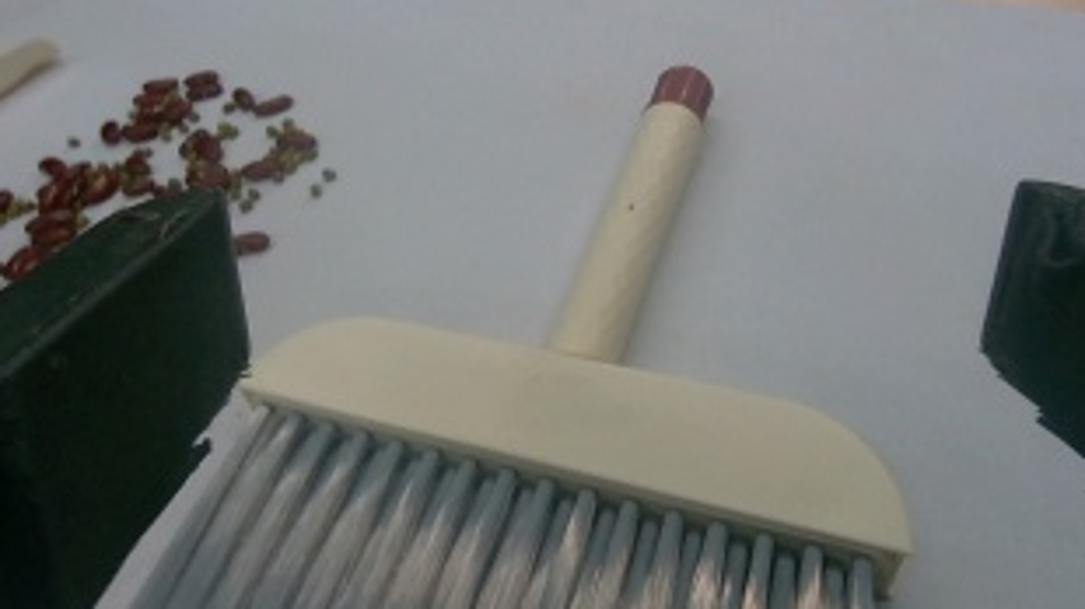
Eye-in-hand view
Let me check the distance from the brush handle located at x=589, y=334 to the red cap located at x=687, y=89.
A) 6 inches
B) 9 inches
C) 13 inches
D) 4 inches
Answer: D)
Compare the depth of the red cap and the brush handle; which is closer to the camera?
A) the brush handle
B) the red cap
Answer: A)
